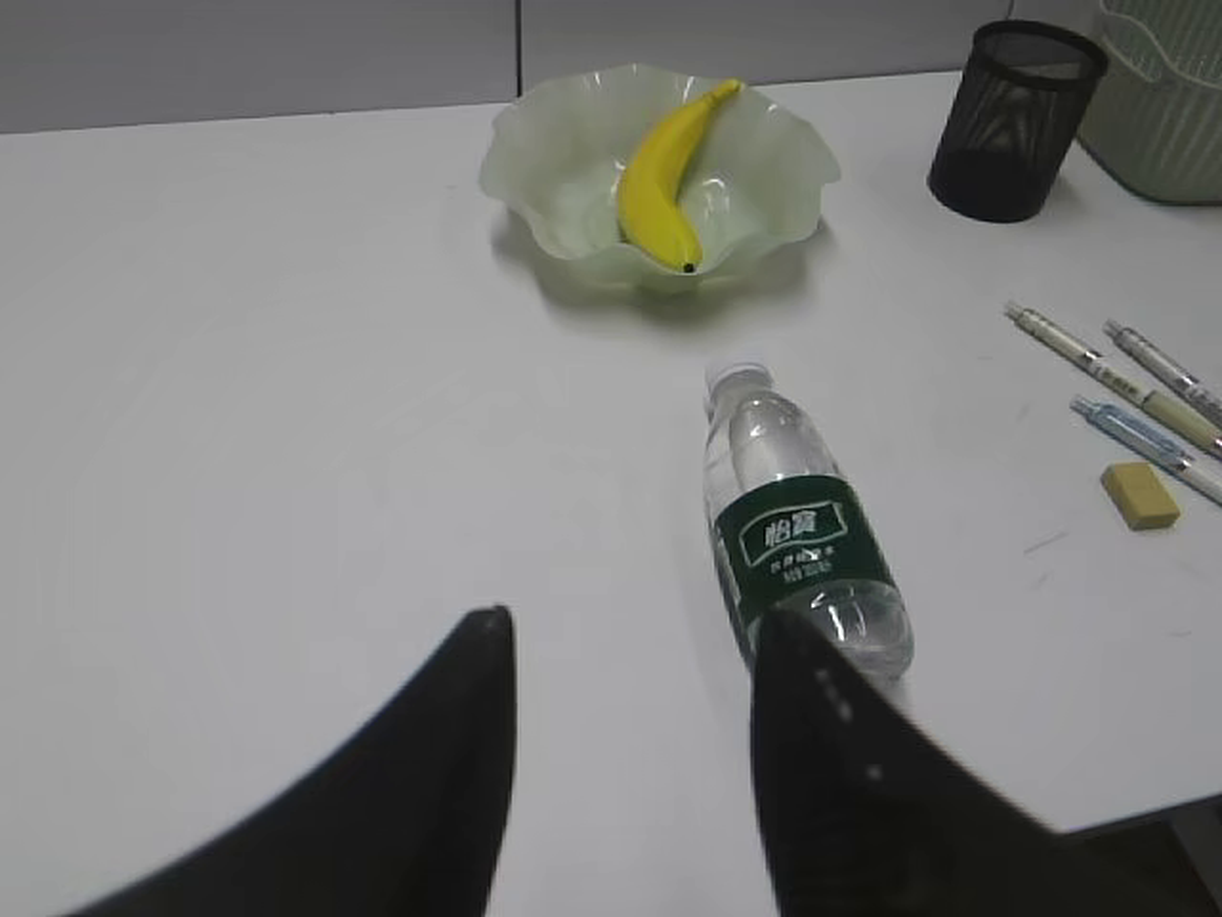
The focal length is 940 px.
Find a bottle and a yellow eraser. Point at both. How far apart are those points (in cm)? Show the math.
Bottle: at (795, 545), depth ≈ 37.9 cm
Yellow eraser: at (1135, 488), depth ≈ 45.8 cm
Gap in the image plane ≈ 18.0 cm
Depth gap = 45.8 − 37.9 = 7.9 cm
Straight-line distance = √(gap in the image plane² + depth gap²) = √(18.0² + 7.9²) = 19.7 cm
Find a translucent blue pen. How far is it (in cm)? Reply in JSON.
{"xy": [1156, 447], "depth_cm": 48.1}
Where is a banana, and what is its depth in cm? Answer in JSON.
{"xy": [655, 224], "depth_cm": 52.5}
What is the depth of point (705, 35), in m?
0.703
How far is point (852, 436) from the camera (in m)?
0.486
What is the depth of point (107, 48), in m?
0.607
